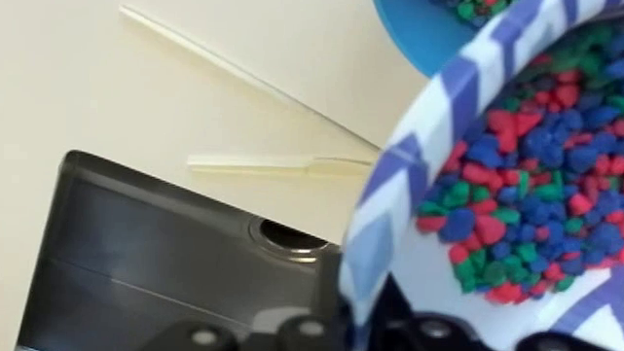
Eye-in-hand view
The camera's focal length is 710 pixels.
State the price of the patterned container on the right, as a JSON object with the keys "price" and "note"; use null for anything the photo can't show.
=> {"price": null, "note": "The price can't be told from the photo."}
Which of these is closer to the viewer: pixel (61, 157) or the blue bowl @ (401, 17)? Return JSON.
=> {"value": "blue bowl @ (401, 17)"}
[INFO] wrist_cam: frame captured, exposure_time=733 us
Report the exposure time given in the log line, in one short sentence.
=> The exposure time was 733 us.
i need the depth for the spot @ (464, 87)
Report lengths in mm. Return JSON.
=> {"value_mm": 135}
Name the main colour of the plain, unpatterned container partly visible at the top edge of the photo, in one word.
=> Blue
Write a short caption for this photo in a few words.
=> Colourful pebbles in a zigzag-patterned container
The spot @ (464, 87) to the blue bowl @ (401, 17), how far? Report lengths in mm. Return JSON.
=> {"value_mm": 176}
